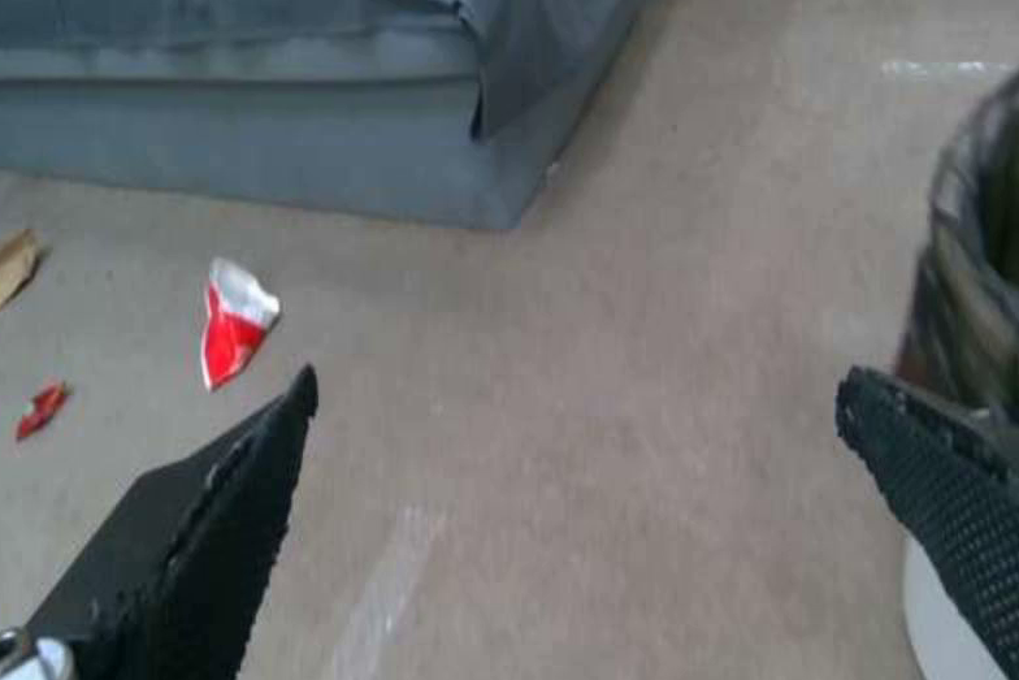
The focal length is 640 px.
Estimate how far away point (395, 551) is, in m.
0.590
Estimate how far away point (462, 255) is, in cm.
85.4
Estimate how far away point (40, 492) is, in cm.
76.5
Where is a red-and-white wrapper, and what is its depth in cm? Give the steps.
Location: (232, 320)
Edges: (206, 323), (272, 328)
Size in the image = √((272 − 206)² + (328 − 323)²) = 66 px
True size ≈ 8.9 cm
Distance = focal length × true size ÷ size in the image = 640 × 8.9 ÷ 66 = 86.3 cm
